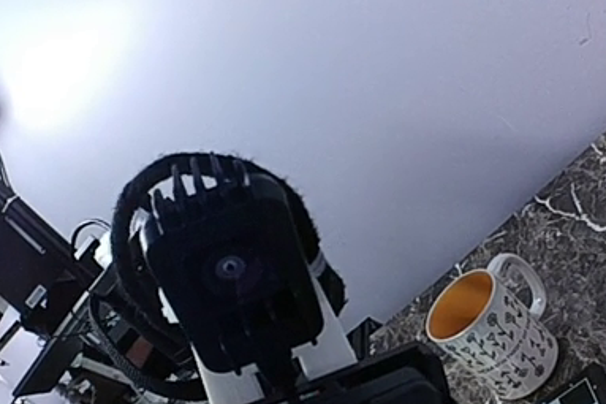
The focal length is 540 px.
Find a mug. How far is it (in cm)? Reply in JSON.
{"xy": [480, 323], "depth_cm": 47.7}
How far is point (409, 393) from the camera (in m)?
0.149
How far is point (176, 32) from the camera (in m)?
0.737
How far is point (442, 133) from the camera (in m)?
0.810
